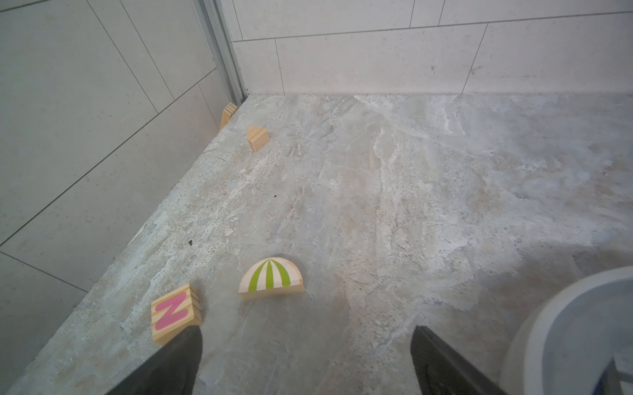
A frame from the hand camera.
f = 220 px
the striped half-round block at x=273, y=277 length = 0.046 meters.
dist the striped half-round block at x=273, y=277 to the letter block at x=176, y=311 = 0.075 meters.
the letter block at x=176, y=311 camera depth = 0.165 meters.
